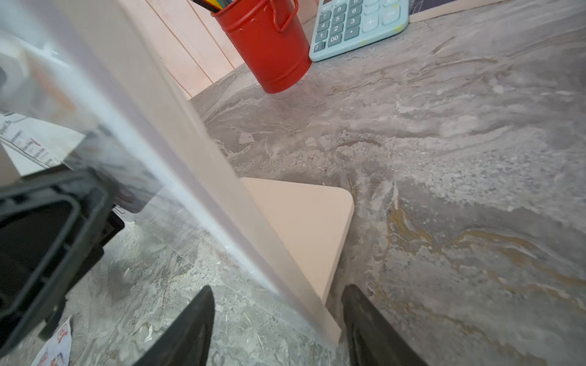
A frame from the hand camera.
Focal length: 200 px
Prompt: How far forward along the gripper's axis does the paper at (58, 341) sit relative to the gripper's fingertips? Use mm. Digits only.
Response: 110

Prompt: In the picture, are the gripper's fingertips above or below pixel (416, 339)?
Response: Above.

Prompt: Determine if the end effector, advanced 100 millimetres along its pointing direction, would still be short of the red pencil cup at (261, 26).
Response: Yep.

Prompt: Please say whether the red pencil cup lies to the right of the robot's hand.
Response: Nope.

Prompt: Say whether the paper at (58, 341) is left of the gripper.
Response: Yep.

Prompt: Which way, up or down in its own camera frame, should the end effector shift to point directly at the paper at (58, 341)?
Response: down

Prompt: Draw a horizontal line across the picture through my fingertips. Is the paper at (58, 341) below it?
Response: Yep.

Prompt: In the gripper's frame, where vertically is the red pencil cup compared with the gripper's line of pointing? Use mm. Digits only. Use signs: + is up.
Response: 133

